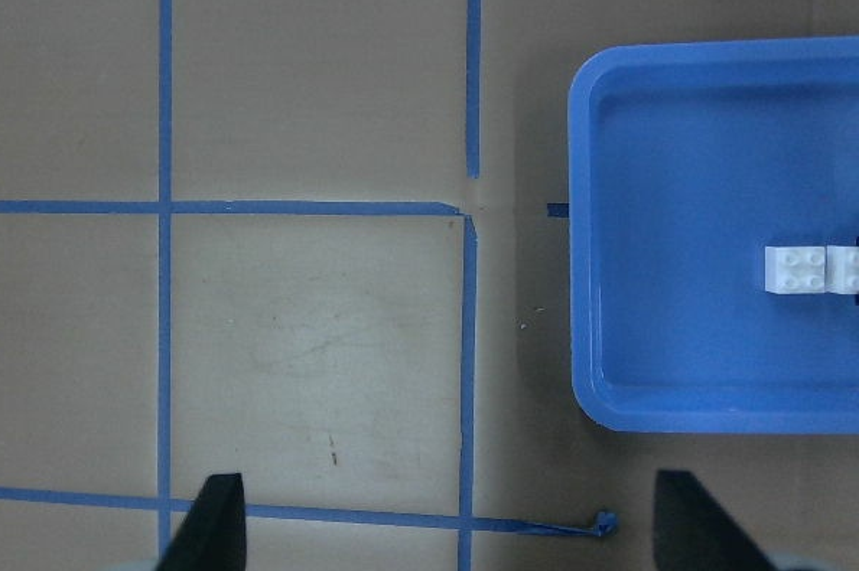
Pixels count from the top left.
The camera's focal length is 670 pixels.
Distance and direction, both horizontal and vertical, from the gripper's aim to the tray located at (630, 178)? Reply in plain English. You'd go 152 mm right and 65 mm up.
In gripper-forward terms, how far away is the tray from the tips? Reply in plain English. I'd say 337 mm.
